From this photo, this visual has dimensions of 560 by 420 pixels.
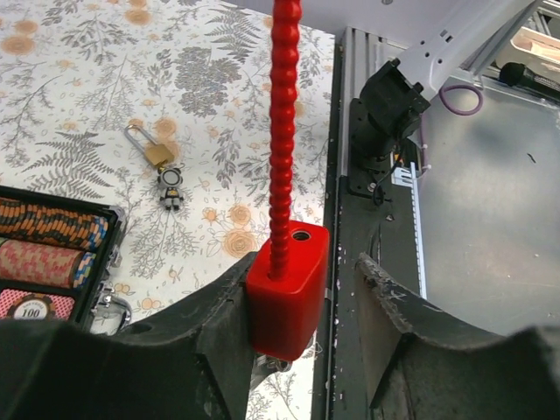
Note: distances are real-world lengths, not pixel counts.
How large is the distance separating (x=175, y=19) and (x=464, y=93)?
57.3 centimetres

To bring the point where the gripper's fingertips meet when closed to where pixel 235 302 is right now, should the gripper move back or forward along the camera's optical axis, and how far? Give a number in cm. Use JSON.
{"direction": "back", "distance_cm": 5.1}

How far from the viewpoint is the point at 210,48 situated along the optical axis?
2.140ft

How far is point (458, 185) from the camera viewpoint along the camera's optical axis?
2.014 ft

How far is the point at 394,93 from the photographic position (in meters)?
0.48

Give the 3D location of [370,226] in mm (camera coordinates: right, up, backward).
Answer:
(132, -24, -537)

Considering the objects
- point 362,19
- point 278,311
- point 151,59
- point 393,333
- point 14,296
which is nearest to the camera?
point 393,333

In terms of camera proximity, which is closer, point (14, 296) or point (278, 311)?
point (278, 311)

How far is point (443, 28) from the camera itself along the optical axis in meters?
0.44

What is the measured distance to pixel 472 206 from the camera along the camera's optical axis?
1.963 feet

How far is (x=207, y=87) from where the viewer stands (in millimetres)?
607

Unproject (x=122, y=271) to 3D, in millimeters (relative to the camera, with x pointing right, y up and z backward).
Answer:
(-177, -70, -442)

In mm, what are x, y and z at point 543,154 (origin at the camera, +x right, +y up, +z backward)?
(529, 112, -707)

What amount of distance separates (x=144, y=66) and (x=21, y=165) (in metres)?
0.23

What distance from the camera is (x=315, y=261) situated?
116 millimetres

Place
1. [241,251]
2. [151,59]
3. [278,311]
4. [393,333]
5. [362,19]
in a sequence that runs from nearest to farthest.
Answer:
1. [393,333]
2. [278,311]
3. [241,251]
4. [151,59]
5. [362,19]

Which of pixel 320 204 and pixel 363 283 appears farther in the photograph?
pixel 320 204

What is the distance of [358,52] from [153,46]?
0.38 m

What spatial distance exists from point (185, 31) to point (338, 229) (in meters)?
0.43

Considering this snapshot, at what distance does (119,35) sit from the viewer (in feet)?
2.05

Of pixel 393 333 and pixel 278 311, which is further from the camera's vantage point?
pixel 278 311

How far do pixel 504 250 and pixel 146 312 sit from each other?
0.53m

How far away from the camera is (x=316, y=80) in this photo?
670mm

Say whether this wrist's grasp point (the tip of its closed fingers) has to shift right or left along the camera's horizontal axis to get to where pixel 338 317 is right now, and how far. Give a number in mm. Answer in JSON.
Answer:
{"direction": "right", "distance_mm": 62}

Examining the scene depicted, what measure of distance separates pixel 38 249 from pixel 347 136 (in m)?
0.44

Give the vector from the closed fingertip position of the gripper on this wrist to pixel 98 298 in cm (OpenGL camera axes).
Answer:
(-19.1, -6.8, -24.0)

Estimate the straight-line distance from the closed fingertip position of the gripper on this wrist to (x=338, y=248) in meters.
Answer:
0.37
